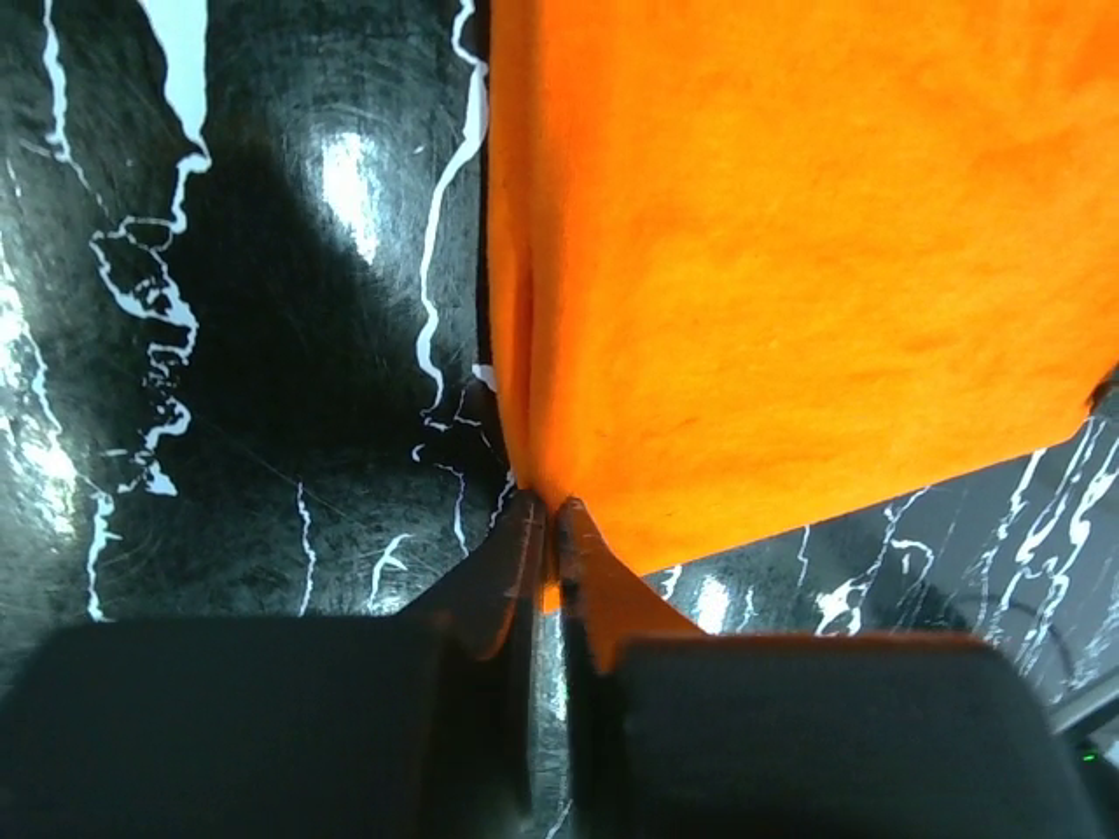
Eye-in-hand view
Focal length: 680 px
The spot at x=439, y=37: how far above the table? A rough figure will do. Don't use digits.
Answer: zero millimetres
